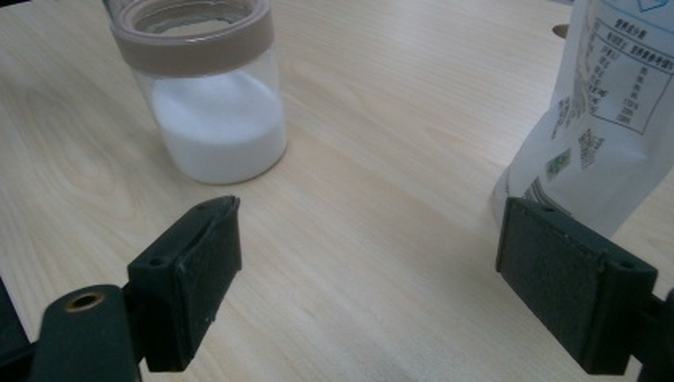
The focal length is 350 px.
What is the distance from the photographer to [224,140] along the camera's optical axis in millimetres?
197

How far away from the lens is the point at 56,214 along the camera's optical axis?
0.204 metres

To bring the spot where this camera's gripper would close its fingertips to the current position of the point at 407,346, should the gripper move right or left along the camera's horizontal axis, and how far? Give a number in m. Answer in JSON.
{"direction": "right", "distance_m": 0.023}

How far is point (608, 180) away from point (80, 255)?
0.814 feet

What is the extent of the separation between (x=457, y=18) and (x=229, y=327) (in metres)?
0.397

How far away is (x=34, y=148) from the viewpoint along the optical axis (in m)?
0.246

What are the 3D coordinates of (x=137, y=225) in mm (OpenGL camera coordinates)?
(-114, -19, -198)

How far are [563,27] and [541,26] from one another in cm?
2.3

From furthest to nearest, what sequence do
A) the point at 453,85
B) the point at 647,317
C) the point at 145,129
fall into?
1. the point at 453,85
2. the point at 145,129
3. the point at 647,317

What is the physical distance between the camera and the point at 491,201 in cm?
20.9

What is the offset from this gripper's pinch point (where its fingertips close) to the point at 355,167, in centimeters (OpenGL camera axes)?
(0.4, 2.4, -11.8)

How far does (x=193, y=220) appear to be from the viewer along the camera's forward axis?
0.261 feet

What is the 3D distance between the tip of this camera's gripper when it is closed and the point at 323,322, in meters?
0.071

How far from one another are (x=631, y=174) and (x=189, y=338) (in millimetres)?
145

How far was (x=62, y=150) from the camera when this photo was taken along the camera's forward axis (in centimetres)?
24.5

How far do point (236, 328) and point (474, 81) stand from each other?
0.271 m

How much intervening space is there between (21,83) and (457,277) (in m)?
0.391

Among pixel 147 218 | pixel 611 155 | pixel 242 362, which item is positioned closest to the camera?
pixel 611 155

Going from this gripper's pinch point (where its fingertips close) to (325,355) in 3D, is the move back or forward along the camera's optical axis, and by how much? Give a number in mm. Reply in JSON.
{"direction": "forward", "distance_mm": 36}

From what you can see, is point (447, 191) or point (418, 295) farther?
point (447, 191)

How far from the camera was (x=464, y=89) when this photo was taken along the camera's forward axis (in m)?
0.291

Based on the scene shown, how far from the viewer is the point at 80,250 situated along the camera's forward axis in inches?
7.36

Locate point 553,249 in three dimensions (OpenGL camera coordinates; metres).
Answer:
(0.049, -0.013, -0.077)

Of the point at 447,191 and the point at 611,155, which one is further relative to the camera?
the point at 447,191

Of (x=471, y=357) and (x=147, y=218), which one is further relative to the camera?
(x=147, y=218)

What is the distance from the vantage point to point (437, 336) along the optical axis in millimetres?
154

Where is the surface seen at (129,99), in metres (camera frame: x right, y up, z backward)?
(-0.174, 0.078, -0.289)
